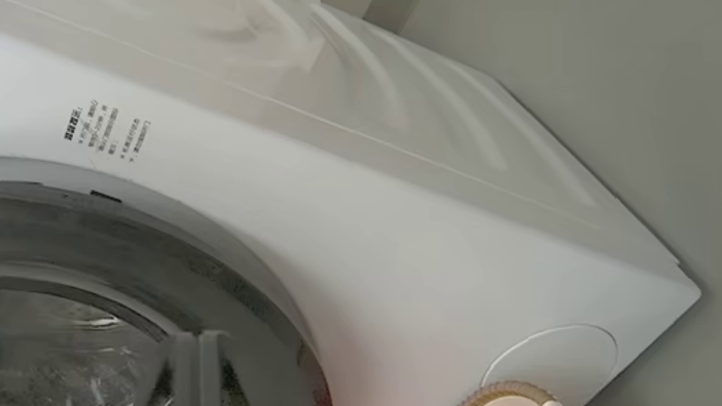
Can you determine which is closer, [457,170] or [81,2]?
[81,2]

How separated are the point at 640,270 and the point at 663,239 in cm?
12.2

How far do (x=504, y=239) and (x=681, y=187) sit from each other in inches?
9.83

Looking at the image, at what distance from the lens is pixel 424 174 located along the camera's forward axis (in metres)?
0.507

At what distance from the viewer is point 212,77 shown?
46.8 cm

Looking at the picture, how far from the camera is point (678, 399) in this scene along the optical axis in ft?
1.994

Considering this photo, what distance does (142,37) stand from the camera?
18.41 inches

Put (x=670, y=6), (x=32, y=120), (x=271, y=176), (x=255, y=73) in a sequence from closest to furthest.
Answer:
(x=32, y=120) < (x=271, y=176) < (x=255, y=73) < (x=670, y=6)

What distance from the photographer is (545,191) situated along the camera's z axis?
63.2cm

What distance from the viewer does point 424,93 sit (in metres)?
0.753

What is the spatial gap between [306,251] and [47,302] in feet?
0.650

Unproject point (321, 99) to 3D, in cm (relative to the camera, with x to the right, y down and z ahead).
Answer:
(-3.3, -7.9, 54.2)

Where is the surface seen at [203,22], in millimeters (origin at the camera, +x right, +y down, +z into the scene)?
(-132, -151, 575)

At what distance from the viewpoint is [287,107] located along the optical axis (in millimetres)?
492

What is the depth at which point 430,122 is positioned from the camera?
0.651 meters

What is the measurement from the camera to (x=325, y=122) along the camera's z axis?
50.1 cm

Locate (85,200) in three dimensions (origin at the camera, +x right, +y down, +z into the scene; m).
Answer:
(-0.165, -0.004, 0.389)

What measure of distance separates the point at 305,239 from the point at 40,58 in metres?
0.212

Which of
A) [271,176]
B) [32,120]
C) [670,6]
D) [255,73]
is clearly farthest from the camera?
[670,6]

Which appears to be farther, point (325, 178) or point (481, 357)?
point (481, 357)

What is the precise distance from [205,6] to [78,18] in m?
0.203

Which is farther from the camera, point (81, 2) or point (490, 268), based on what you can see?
point (490, 268)

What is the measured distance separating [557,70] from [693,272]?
0.346m
